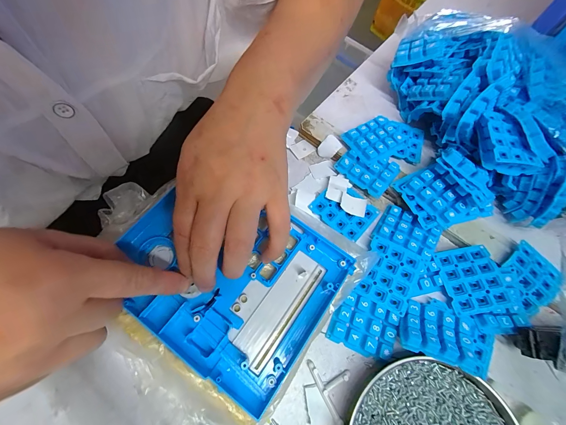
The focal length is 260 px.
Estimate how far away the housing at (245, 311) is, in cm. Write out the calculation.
Endpoints: (117, 239), (298, 366)
Physical size ≈ 18.0 cm
Apparent size = sqrt((298 - 117)^2 + (366 - 239)^2) = 221 px
Distance = focal length * physical size / apparent size = 260 * 18.0 / 221 = 21.2 cm
